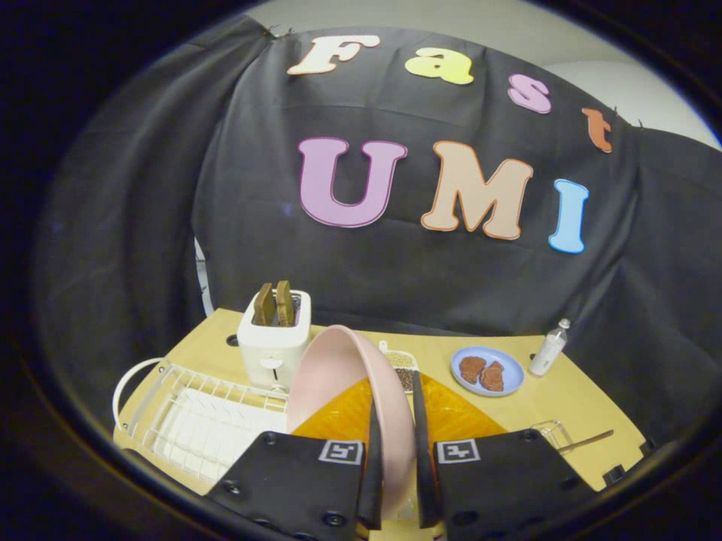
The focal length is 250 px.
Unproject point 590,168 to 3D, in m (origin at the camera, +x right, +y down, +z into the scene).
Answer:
(0.878, -0.500, 0.570)

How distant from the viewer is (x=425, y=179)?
67.8 centimetres

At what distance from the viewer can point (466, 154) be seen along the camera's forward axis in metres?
0.638

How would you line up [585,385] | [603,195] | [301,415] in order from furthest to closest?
[603,195]
[585,385]
[301,415]

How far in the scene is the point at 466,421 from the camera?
77 millimetres

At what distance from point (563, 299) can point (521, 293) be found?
0.651 ft

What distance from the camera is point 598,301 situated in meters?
0.669

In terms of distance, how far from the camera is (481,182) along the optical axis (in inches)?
26.07

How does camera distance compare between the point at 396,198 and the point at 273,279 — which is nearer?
the point at 396,198

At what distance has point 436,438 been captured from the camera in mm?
69

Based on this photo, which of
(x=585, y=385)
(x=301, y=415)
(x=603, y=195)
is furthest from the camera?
(x=603, y=195)

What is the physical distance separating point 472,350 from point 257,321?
1.816 ft

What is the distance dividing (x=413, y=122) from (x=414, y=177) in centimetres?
21.9

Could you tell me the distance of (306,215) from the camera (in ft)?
2.407

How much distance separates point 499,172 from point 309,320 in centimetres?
74.1

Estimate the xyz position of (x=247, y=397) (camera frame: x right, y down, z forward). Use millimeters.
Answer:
(-237, 276, 387)

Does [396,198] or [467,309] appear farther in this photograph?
[467,309]

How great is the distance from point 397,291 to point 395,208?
302 millimetres

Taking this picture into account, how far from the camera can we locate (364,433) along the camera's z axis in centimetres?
7.9

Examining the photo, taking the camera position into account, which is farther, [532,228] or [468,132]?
[532,228]

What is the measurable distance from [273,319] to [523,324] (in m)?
0.849

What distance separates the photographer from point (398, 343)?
0.671 meters

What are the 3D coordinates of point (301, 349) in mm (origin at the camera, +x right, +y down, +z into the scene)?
(-103, 147, 380)
